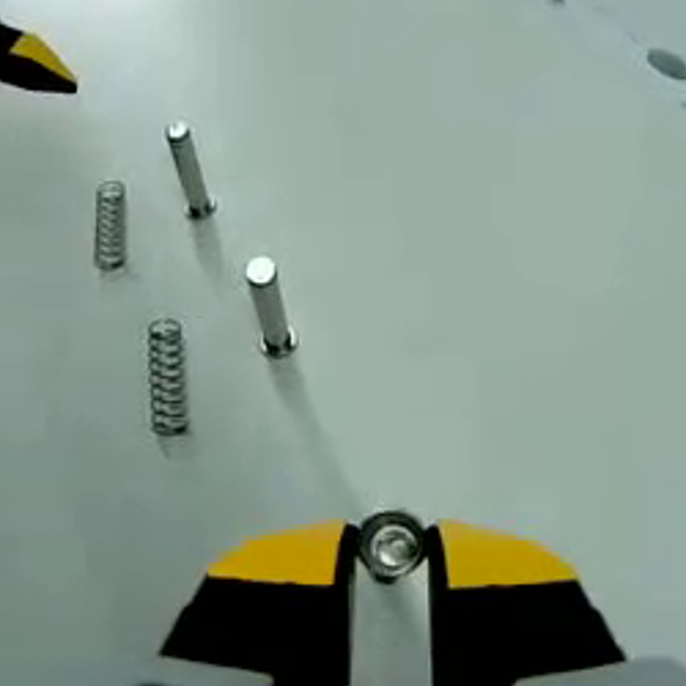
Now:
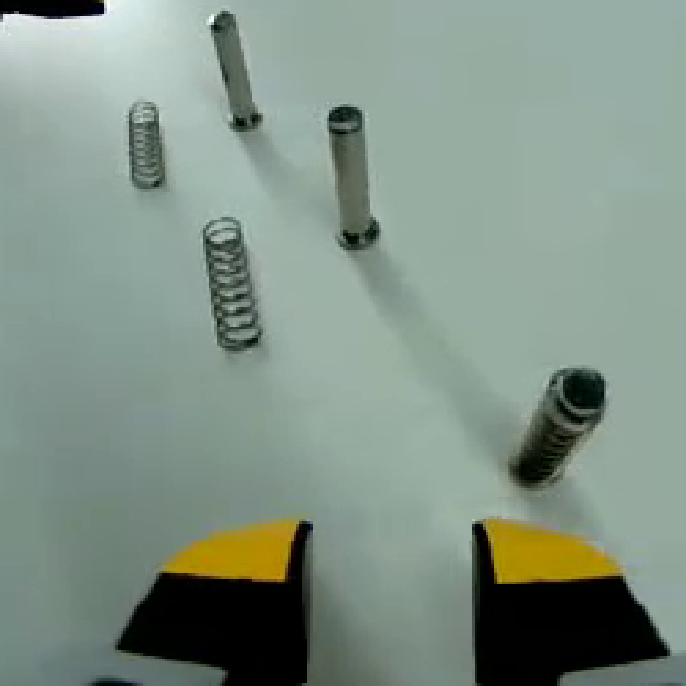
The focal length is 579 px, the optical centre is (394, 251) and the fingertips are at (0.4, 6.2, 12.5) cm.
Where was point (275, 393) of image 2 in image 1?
[195, 476]
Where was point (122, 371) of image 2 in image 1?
[77, 439]
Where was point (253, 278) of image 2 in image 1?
[186, 374]
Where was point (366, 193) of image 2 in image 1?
[283, 319]
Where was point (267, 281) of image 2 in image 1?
[198, 375]
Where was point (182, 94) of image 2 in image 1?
[152, 163]
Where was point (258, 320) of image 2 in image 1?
[186, 412]
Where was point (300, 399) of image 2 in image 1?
[214, 483]
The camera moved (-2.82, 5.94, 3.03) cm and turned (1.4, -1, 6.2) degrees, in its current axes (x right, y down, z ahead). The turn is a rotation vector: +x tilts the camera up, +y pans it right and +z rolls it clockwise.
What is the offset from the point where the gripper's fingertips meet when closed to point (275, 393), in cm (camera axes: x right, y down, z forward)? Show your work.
Match in image 1: (195, 476)
Lens distortion: too large to triangulate
Depth by eye ≈ 18.5 cm
Right of the camera ≈ -3.9 cm
Down from the camera ≈ 4.7 cm
Offset = (right, down, depth) - fingertips = (-3.9, 4.7, 18.5) - (0.4, 6.2, 12.5) = (-4.3, -1.5, 6.0) cm
Is that point where the fingertips would close? no
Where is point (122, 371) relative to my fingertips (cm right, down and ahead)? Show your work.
Match in image 1: (77, 439)
Lens distortion: too large to triangulate
Depth by eye ≈ 19.0 cm
Right of the camera ≈ -9.9 cm
Down from the camera ≈ 4.3 cm
Offset = (right, down, depth) - fingertips = (-9.9, 4.3, 19.0) - (0.4, 6.2, 12.5) = (-10.3, -1.9, 6.5) cm
Is that point where the fingertips would close? no
